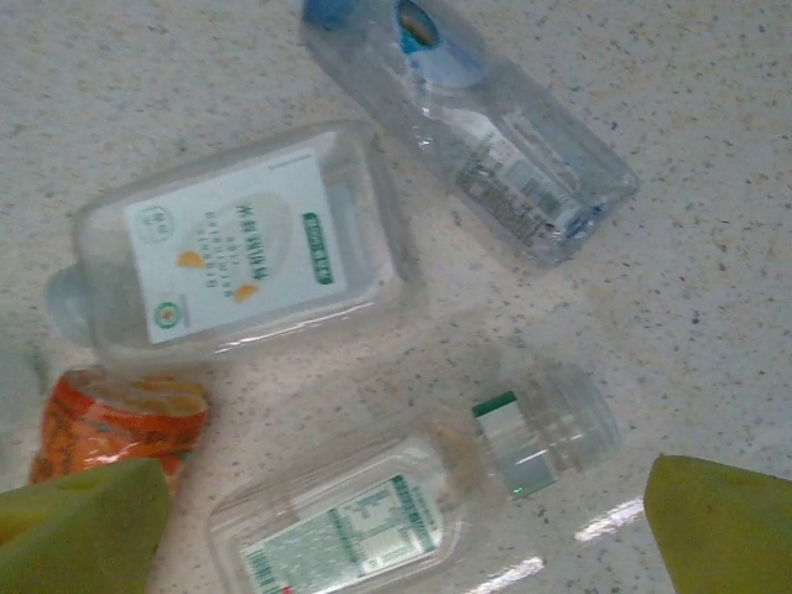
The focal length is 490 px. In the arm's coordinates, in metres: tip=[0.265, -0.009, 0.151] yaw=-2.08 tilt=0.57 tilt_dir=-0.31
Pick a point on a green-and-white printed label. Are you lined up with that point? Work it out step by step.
Green-and-white printed label: pixel (389, 525)
Spot straight below the gripper: (440, 402)
Offset right in the picture ≈ -0.017 m
Offset up in the picture ≈ -0.038 m
Picture right, in the arm's axes = (cos(yaw), sin(yaw)) = (cos(-2.08), sin(-2.08)) = (-0.487, -0.873)
Picture up, in the arm's axes = (-sin(yaw), cos(yaw)) = (0.873, -0.487)
Move = offset right × picture right + offset up × picture up = -0.017 × (-0.487, -0.873) + (-0.038) × (0.873, -0.487) = (-0.025, 0.033) m
Goal = tip + move = (0.265, -0.009) + (-0.025, 0.033) = (0.240, 0.024) m
Length of the move = √((-0.025)² + 0.033²) = 0.041 m
Lined up (within 0.02 m)? 0.041 ≥ 0.02, so no
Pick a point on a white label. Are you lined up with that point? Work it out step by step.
White label: pixel (238, 246)
Spot straight below the gripper: (440, 402)
Offset right in the picture ≈ -0.078 m
Offset up in the picture ≈ 0.068 m
Picture right, in the arm's axes = (cos(yaw), sin(yaw)) = (cos(-2.08), sin(-2.08)) = (-0.487, -0.873)
Picture up, in the arm's axes = (-sin(yaw), cos(yaw)) = (0.873, -0.487)
Move = offset right × picture right + offset up × picture up = -0.078 × (-0.487, -0.873) + 0.068 × (0.873, -0.487) = (0.097, 0.035) m
Goal = tip + move = (0.265, -0.009) + (0.097, 0.035) = (0.362, 0.026) m
Length of the move = √(0.097² + 0.035²) = 0.103 m
Lined up (within 0.02 m)? 0.103 ≥ 0.02, so no
